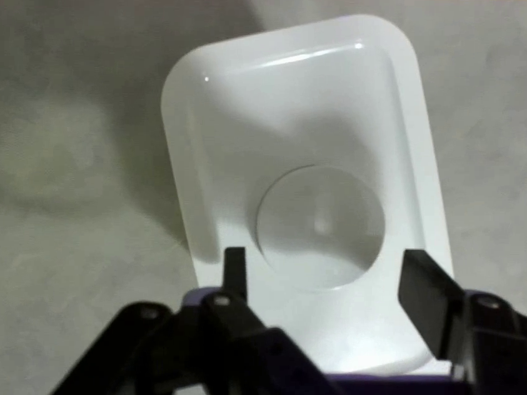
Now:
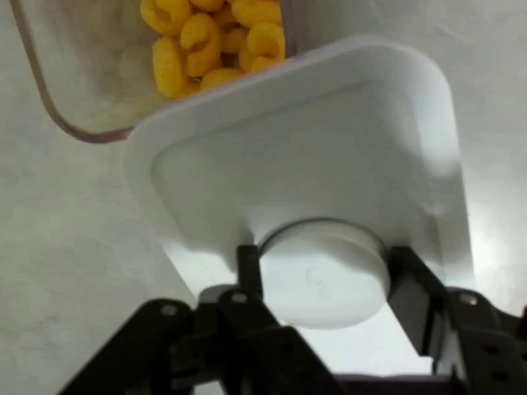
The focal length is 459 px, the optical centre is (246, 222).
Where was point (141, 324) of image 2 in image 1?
on the gripper
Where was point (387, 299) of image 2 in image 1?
moved
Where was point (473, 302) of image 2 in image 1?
on the gripper
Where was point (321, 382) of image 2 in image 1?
on the gripper
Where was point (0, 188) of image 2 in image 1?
[1, 370]
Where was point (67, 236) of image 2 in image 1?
out of view
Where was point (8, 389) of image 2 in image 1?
out of view
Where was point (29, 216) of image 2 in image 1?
out of view
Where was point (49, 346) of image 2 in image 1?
out of view
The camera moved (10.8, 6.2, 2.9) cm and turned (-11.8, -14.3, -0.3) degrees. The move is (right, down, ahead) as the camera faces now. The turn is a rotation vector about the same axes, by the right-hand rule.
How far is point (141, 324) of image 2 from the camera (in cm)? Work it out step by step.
In image 1: it moves with the camera, so can't triangulate
Estimated depth ≈ 10.9 cm
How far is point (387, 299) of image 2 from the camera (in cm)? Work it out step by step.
In image 1: it moved, so can't triangulate
Estimated depth ≈ 16.6 cm
